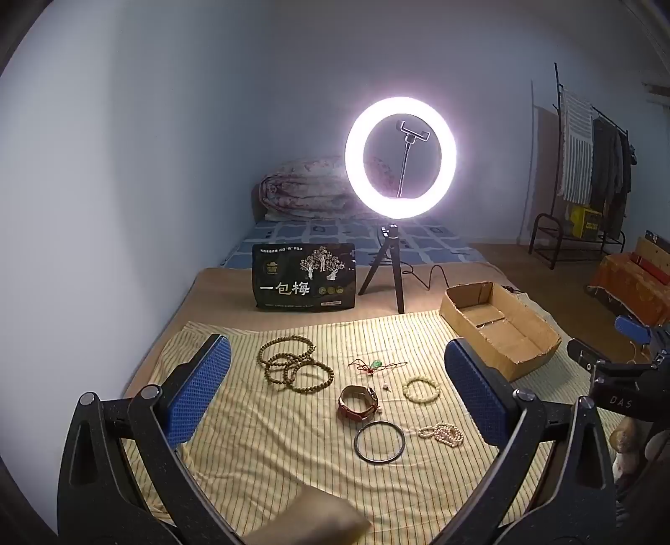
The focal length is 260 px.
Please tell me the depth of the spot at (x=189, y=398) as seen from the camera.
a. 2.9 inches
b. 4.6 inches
a. 2.9 inches
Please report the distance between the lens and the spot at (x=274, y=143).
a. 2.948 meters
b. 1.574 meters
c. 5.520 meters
b. 1.574 meters
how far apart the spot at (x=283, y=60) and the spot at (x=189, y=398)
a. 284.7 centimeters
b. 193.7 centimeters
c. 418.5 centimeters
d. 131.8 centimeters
b. 193.7 centimeters
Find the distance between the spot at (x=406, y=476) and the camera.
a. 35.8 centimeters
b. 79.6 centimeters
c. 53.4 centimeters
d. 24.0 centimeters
d. 24.0 centimeters
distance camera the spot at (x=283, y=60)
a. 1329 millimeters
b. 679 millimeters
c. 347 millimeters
a. 1329 millimeters
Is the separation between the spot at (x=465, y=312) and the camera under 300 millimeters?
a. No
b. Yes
a. No
